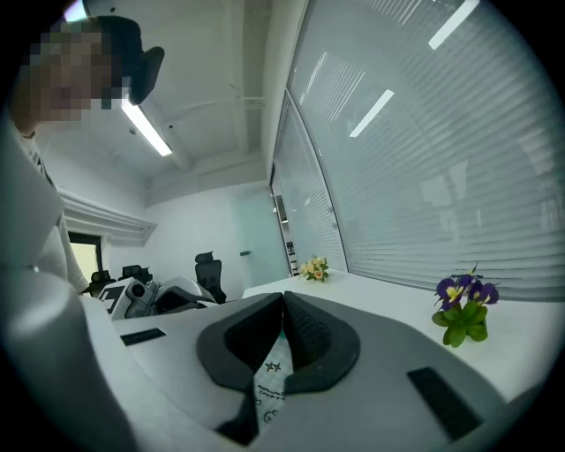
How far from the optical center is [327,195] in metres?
0.761

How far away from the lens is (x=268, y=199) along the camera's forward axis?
8.800 feet

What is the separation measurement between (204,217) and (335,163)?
2569 mm

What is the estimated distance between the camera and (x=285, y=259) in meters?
2.543

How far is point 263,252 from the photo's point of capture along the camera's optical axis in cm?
250.0

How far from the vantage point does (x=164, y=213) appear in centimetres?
229.0

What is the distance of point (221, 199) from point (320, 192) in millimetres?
2286

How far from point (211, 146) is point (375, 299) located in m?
3.396

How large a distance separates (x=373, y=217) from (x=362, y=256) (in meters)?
0.212

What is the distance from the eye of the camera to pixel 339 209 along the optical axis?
70.8 cm

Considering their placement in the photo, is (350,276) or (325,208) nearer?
(350,276)

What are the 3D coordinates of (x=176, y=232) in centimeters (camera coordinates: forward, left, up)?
(227.8, 217.5, -9.9)

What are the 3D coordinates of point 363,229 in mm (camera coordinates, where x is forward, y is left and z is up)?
(560, -364, -6)

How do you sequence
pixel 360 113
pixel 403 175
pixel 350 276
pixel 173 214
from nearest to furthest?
1. pixel 403 175
2. pixel 360 113
3. pixel 350 276
4. pixel 173 214

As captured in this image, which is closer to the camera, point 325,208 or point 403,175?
point 403,175

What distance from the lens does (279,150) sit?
158.6 cm

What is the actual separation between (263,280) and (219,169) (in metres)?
2.529

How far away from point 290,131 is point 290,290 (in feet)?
4.374

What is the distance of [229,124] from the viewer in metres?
2.037

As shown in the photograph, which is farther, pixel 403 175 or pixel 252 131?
pixel 252 131

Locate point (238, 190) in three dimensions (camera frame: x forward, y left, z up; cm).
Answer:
(262.6, 92.6, 77.4)

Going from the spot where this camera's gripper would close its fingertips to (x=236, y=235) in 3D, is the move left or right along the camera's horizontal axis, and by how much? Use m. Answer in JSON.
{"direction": "left", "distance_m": 0.902}

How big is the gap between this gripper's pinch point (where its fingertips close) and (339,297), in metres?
0.466

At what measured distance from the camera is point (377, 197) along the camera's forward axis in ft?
1.462

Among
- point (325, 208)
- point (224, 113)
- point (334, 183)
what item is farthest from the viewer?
point (224, 113)

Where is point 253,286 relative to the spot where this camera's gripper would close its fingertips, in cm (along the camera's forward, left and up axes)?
(227.9, 56.0, -106.3)

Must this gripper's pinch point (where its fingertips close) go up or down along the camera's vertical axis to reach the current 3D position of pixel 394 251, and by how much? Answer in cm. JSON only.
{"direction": "down", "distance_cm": 3.4}
